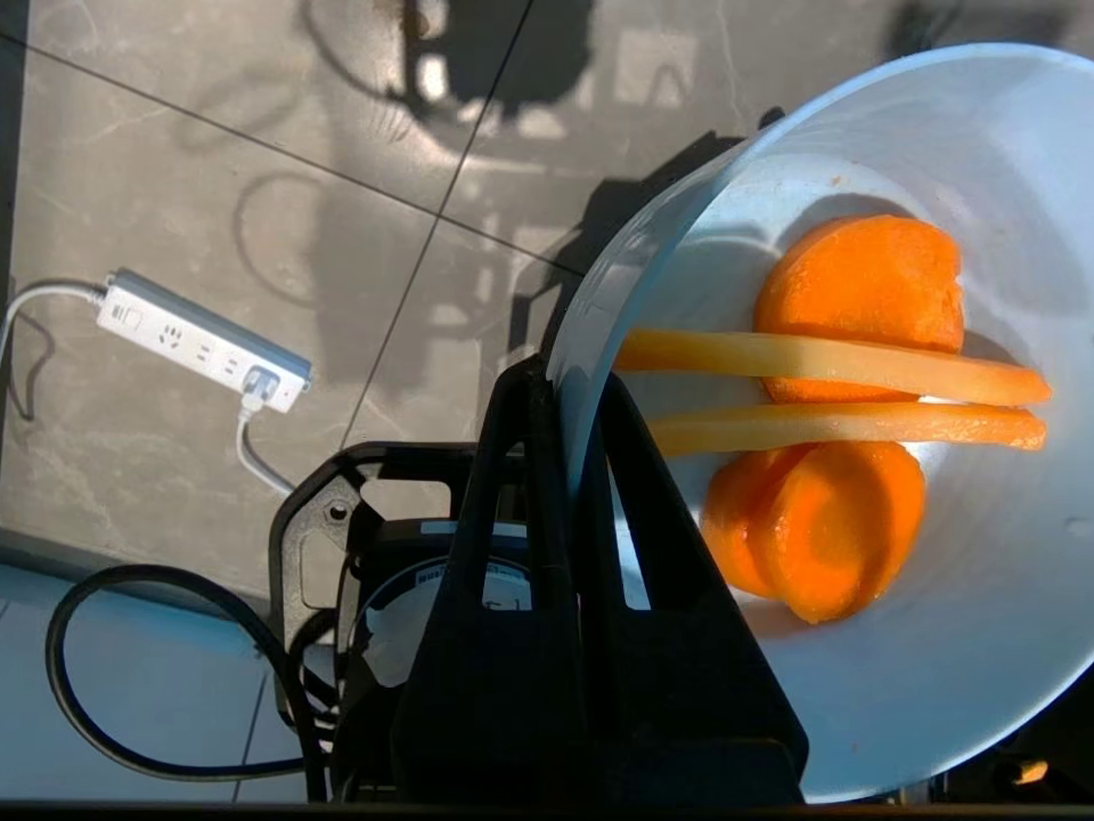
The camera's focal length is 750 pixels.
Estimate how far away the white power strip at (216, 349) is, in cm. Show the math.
Actual span ≈ 20.9 cm
Edges: (106, 294), (301, 391)
Span in pixels = √((301 - 106)² + (391 - 294)²) = 218 px
Depth = focal length × actual span / span in pixels = 750 × 20.9 / 218 = 71.9 cm
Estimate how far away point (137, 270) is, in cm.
73.4
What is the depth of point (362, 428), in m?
0.84
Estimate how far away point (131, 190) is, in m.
0.69
